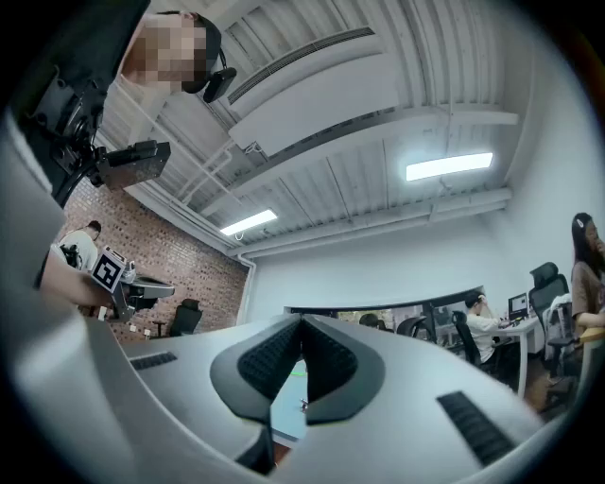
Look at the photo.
Q: Find the depth of the point at x=242, y=134. I need it in meters.
A: 1.10 meters
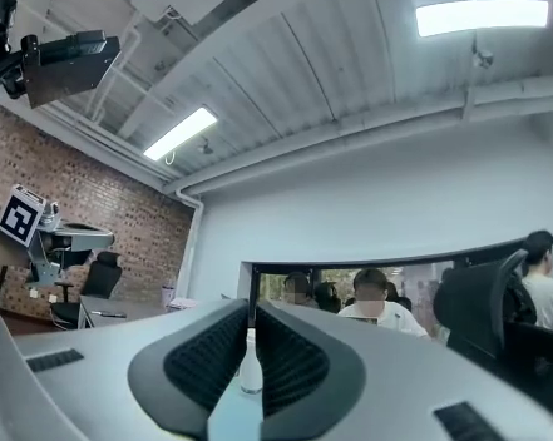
Q: Find the depth of the point at x=326, y=263. I need it in meters.
A: 1.97 meters
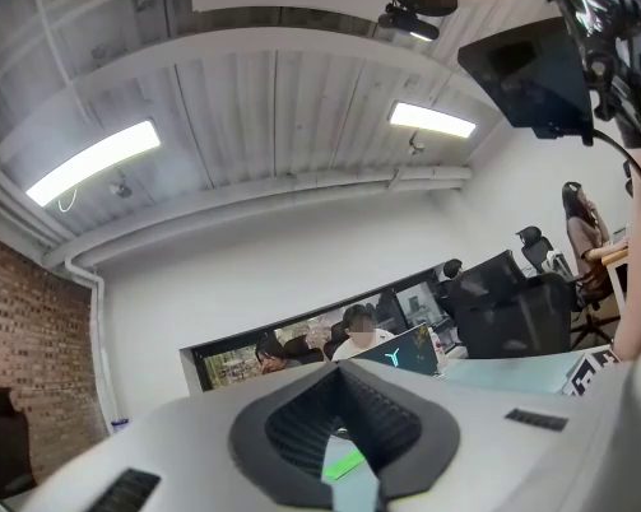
Q: Find the depth of the point at x=379, y=152. I need it in meters.
A: 2.21 meters
